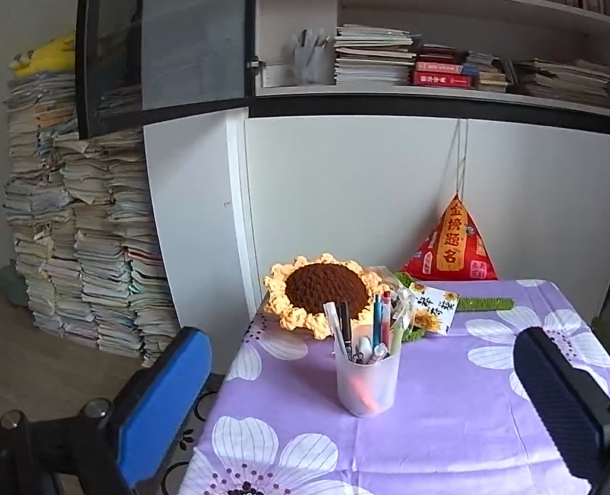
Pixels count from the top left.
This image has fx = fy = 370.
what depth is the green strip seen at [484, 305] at approximately 57.3 centimetres
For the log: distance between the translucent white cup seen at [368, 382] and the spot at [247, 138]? approximately 64.1 centimetres
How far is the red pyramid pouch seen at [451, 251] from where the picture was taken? approximately 72.4 centimetres
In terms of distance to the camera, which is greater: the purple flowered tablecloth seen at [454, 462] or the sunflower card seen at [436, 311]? the sunflower card
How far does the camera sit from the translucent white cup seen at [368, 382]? approximately 38.2 centimetres
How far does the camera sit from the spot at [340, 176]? approximately 83.4 centimetres
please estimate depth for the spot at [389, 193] approximately 83.1 centimetres
